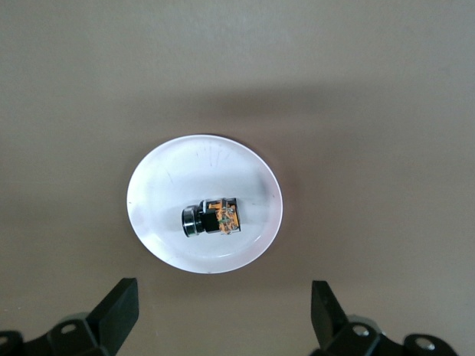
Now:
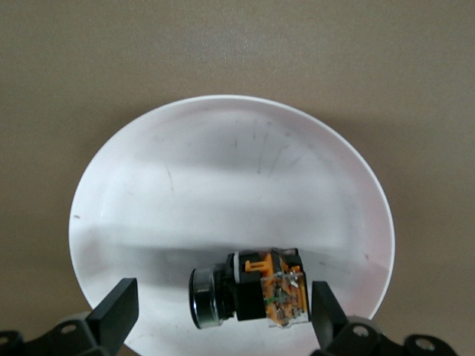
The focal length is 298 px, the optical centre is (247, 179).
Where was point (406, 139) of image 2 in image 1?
[277, 137]
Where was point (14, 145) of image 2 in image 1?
[91, 174]
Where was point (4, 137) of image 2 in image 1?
[86, 171]
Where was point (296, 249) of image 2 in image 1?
[234, 198]
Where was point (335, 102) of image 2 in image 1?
[239, 126]
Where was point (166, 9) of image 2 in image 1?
[151, 100]
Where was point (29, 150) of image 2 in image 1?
[98, 175]
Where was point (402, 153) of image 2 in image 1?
[277, 143]
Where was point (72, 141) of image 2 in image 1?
[119, 167]
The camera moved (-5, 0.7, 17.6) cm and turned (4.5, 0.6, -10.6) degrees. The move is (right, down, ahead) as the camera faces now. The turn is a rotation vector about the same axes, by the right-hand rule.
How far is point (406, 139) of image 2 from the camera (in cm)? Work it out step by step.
In image 1: (277, 137)
Lens distortion: small
Without the rotation = (277, 137) rotated by (-4.5, -0.6, 10.6) degrees = (279, 166)
Disparity in x = 279 - 406 = -127 px
Pixels from centre = 279 - 247 = 32 px
Depth = (focal length × move right - pixels from centre × move ahead) / disparity = (298 × (-5) - 32 × 17.6) / (-127) = (-1490 - 563.2) / (-127) = -2053.2 / (-127) = 16.2 cm
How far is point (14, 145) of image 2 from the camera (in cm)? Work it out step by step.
In image 1: (91, 174)
Lens distortion: small
Without the rotation = (91, 174) rotated by (-4.5, -0.6, 10.6) degrees = (89, 168)
Disparity in x = 89 - 14 = 75 px
Pixels from centre = 89 - 247 = -158 px
Depth = (focal length × move right - pixels from centre × move ahead) / disparity = (298 × (-5) - (-158) × 17.6) / 75 = (-1490 - (-2780.8)) / 75 = 1290.8 / 75 = 17.2 cm
